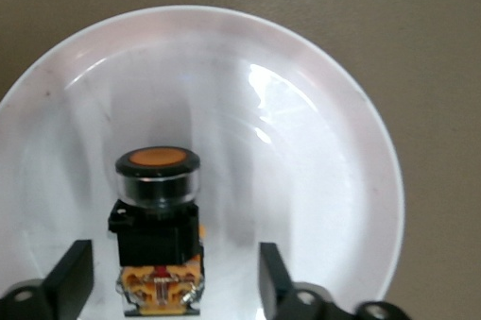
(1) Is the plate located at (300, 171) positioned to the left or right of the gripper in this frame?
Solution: Right.
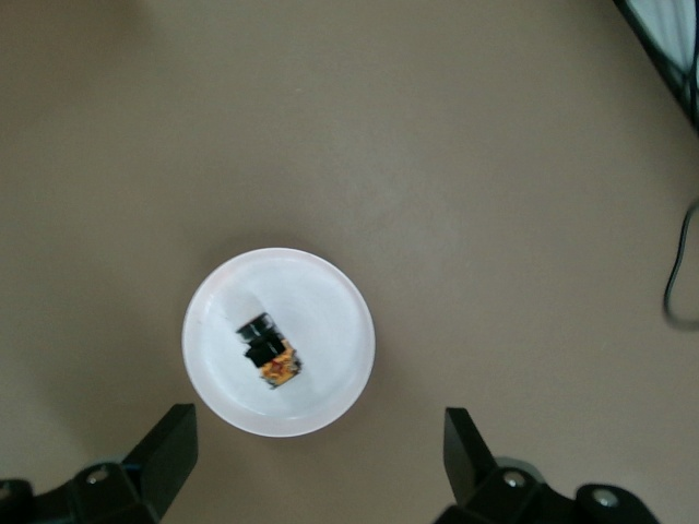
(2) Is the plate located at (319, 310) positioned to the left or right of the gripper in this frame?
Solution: Left.
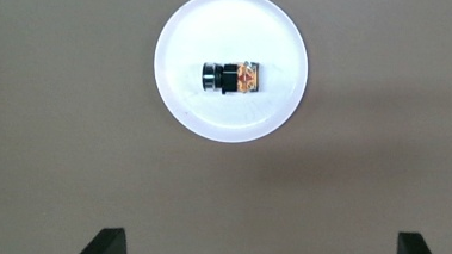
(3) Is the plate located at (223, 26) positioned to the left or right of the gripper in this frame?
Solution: Left.
